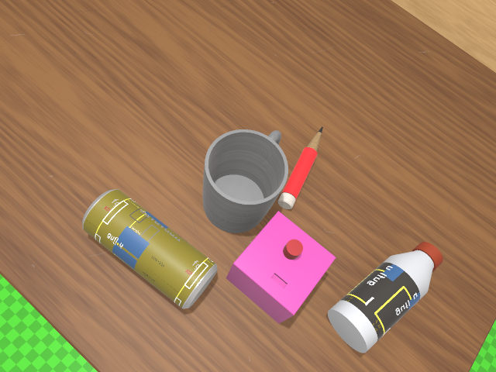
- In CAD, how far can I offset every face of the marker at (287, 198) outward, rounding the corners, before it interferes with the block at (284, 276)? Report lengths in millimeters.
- 34mm
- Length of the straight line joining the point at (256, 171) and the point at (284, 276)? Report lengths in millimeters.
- 132mm
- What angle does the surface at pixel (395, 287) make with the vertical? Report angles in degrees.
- 83°
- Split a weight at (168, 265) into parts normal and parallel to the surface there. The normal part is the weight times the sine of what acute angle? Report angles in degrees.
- 74°
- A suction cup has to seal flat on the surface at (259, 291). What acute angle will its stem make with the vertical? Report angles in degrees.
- 89°
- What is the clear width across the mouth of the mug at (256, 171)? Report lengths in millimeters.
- 73mm
